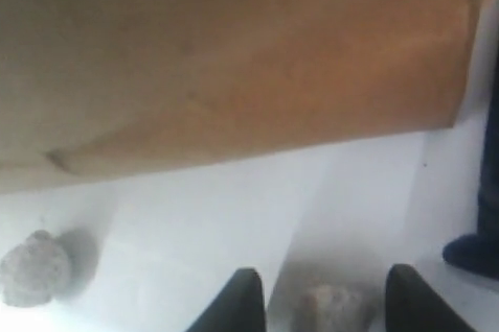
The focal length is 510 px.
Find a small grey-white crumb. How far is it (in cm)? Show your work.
Pixel: (33, 271)
Opposite edges: (13, 248), (51, 298)
Span in the image = sqrt((51 - 13)**2 + (298 - 248)**2) = 63 px
Actual span ~ 1.6 cm
Depth = focal length * actual span / span in the image = 510 * 1.6 / 63 = 13.0 cm
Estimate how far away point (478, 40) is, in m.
0.127
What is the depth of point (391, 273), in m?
0.127
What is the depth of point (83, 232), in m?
0.142
